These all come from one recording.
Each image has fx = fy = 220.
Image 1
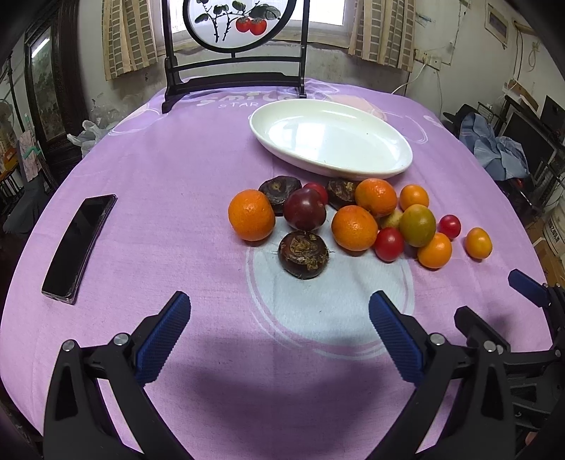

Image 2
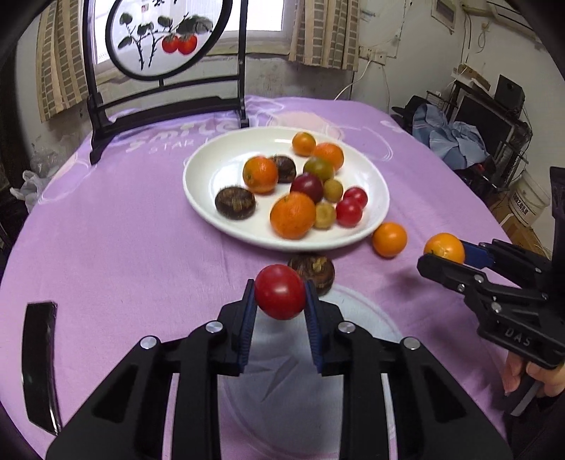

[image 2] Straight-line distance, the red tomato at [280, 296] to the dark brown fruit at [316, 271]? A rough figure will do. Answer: The vector from the red tomato at [280, 296] to the dark brown fruit at [316, 271] has a length of 8 cm.
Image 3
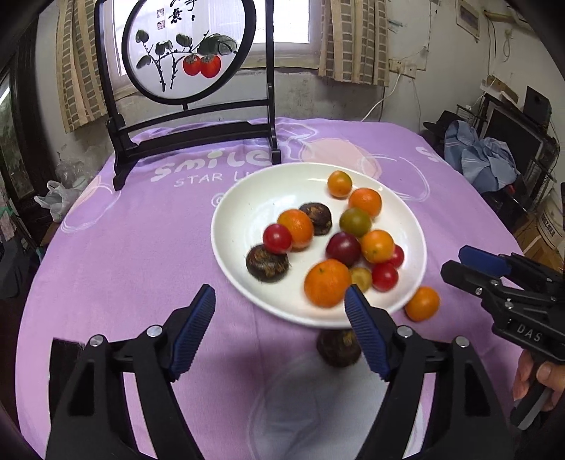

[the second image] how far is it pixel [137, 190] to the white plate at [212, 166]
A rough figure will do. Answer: The direct distance between pixel [137, 190] and the white plate at [212, 166] works out to 12 cm.
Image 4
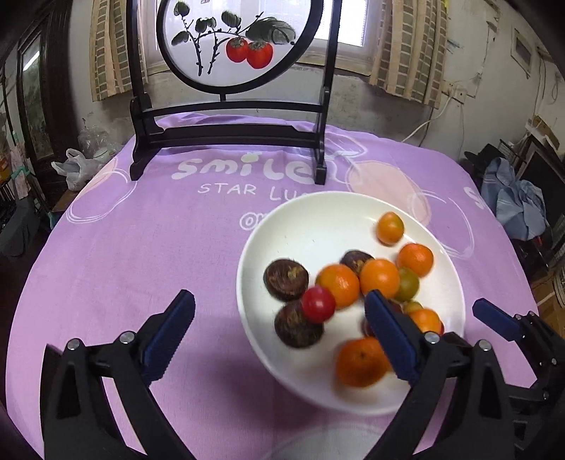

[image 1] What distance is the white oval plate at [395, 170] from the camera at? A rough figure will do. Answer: Looking through the camera, the white oval plate at [395, 170] is about 23 cm away.
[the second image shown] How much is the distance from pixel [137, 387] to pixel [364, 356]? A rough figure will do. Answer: Measured point to point, pixel [137, 387] and pixel [364, 356] are 8 cm apart.
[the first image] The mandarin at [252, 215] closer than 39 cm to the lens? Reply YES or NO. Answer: YES
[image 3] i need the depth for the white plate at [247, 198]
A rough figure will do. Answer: The white plate at [247, 198] is at a depth of 29 cm.
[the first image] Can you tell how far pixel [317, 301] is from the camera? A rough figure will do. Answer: From the lens, pixel [317, 301] is about 17 cm away.
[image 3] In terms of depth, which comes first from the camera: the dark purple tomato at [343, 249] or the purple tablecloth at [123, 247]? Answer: When the dark purple tomato at [343, 249] and the purple tablecloth at [123, 247] are compared by distance to the camera, the closer is the dark purple tomato.
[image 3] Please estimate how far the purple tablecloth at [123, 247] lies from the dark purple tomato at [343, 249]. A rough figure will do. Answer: The actual distance between the purple tablecloth at [123, 247] and the dark purple tomato at [343, 249] is close to 29 cm.
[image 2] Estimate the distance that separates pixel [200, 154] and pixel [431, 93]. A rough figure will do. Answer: As the crow flies, pixel [200, 154] to pixel [431, 93] is 150 cm.
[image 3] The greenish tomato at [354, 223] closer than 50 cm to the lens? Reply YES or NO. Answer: YES
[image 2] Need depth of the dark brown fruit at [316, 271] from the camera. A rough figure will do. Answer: By my estimate, the dark brown fruit at [316, 271] is 18 cm from the camera.
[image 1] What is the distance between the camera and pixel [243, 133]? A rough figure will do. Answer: The range from the camera to pixel [243, 133] is 33 cm.
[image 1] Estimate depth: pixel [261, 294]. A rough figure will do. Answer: From the lens, pixel [261, 294] is about 17 cm away.
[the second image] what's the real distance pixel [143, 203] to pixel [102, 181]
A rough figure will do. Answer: The segment joining pixel [143, 203] and pixel [102, 181] has a length of 13 cm.
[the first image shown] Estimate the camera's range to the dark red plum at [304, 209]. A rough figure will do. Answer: The z-distance from the camera to the dark red plum at [304, 209] is 18 cm.
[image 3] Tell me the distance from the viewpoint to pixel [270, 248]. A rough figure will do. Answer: Looking through the camera, pixel [270, 248] is about 20 cm away.
